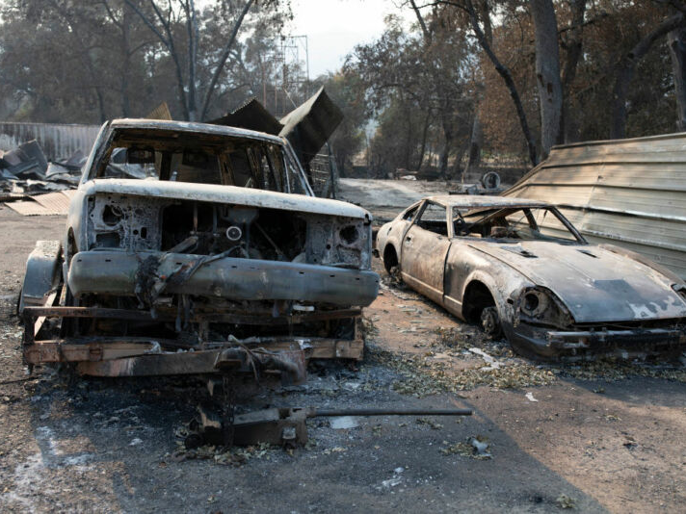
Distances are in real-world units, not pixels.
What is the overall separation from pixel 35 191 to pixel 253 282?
58.0 feet

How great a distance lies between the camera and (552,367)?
5.05 m

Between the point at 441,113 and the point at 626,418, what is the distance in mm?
28522

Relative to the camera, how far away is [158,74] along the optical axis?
135 feet

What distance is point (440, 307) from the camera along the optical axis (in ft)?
23.3

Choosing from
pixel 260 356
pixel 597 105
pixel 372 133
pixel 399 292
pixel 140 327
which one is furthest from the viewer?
pixel 372 133

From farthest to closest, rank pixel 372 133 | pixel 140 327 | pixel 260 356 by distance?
pixel 372 133 → pixel 140 327 → pixel 260 356

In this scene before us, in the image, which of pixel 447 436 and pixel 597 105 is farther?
pixel 597 105

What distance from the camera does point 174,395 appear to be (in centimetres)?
403

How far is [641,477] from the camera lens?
3253 millimetres

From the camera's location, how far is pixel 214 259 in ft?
11.7

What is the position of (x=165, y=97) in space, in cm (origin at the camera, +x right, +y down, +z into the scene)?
(-1211, -1086, 4214)

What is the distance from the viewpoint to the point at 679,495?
3.08m

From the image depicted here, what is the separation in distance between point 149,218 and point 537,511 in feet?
8.89

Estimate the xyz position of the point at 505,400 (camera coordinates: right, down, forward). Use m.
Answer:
(1.13, 1.01, 4.32)

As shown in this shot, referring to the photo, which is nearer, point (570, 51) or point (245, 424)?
point (245, 424)

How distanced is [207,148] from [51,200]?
1238cm

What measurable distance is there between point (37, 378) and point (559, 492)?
333 centimetres

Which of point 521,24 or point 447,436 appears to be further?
point 521,24

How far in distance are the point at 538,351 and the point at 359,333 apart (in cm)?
156

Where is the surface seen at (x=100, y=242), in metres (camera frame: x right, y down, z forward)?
(-1.45, -0.09, 3.69)

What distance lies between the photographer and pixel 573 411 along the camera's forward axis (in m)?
4.17

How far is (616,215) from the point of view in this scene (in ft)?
28.4
